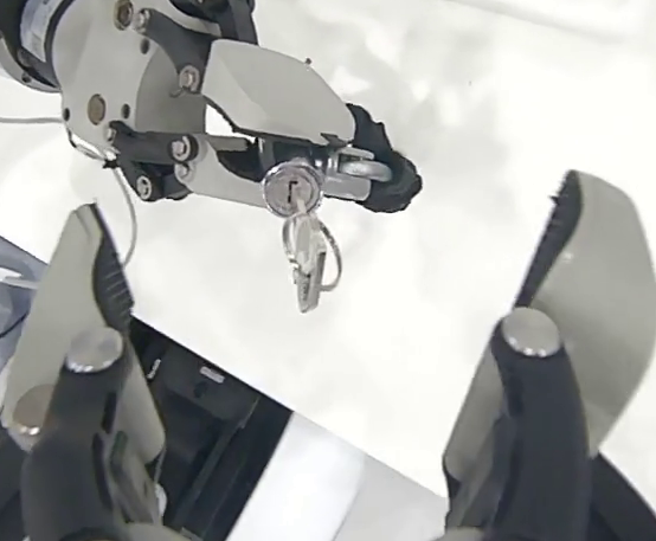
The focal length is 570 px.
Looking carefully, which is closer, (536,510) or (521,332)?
(536,510)

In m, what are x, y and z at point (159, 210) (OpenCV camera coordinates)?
(-0.159, -0.056, 0.521)

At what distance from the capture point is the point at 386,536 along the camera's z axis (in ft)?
4.13

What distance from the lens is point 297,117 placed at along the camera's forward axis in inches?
7.19

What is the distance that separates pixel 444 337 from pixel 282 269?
155 millimetres

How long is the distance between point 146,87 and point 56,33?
57 millimetres

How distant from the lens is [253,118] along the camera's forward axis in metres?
0.18

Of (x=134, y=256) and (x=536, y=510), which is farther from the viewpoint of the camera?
(x=134, y=256)

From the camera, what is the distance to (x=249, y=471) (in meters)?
0.91

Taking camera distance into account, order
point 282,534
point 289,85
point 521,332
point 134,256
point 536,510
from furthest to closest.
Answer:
point 282,534 → point 134,256 → point 289,85 → point 521,332 → point 536,510

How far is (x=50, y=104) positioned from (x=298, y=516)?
2.253ft

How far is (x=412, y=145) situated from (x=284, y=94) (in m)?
0.29

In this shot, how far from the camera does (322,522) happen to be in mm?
906

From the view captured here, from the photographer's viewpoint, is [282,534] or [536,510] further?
[282,534]

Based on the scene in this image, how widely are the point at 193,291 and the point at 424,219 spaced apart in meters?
0.23

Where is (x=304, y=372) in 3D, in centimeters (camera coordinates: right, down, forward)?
(-2.4, 9.3, 53.8)

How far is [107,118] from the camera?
209 millimetres

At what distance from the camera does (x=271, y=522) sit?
90.2 cm

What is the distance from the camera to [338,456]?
86.3cm

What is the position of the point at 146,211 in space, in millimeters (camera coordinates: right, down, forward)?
(-172, -55, 524)

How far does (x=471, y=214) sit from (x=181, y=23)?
32.9 cm

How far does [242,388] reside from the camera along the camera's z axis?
948 mm

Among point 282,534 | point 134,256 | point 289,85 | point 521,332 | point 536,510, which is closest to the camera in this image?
point 536,510
